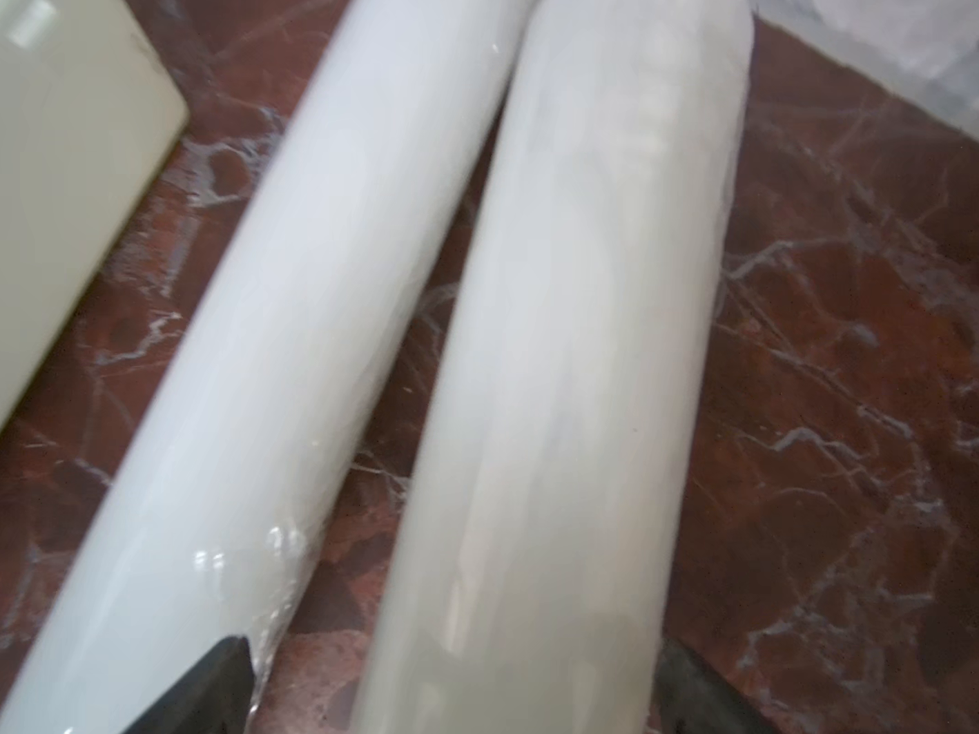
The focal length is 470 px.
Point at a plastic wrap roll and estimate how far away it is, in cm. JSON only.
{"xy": [197, 557], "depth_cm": 11.2}
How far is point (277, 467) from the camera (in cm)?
11.9
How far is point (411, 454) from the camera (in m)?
0.16
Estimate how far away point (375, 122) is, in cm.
13.5
